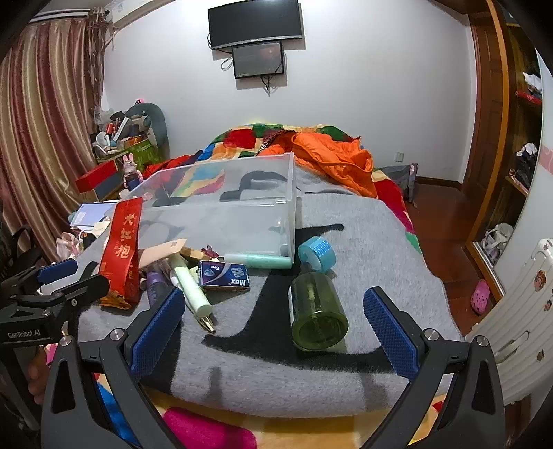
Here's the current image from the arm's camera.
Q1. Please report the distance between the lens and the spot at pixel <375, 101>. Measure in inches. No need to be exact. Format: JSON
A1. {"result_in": 56}

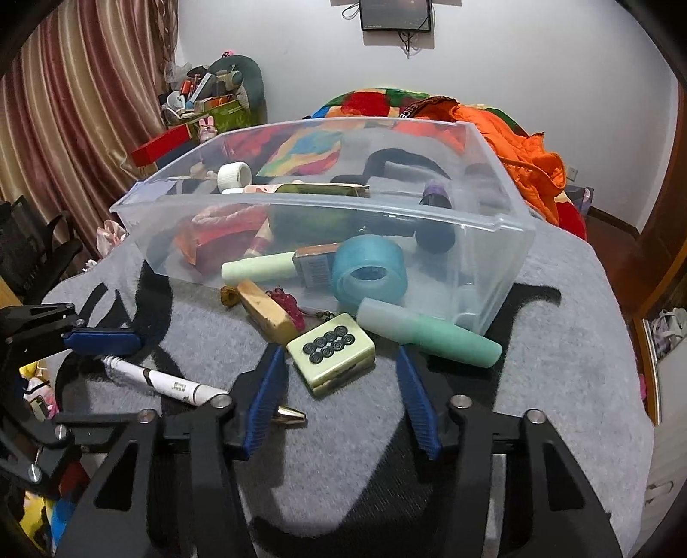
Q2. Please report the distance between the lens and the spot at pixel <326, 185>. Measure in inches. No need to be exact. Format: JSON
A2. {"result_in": 7}

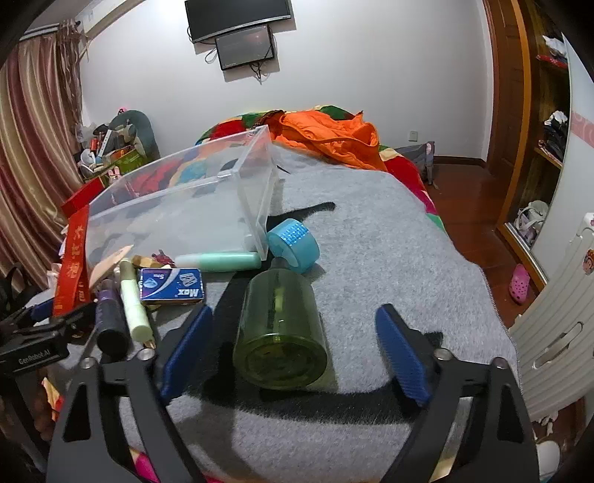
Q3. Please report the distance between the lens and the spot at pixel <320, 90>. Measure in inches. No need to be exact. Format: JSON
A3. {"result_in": 56}

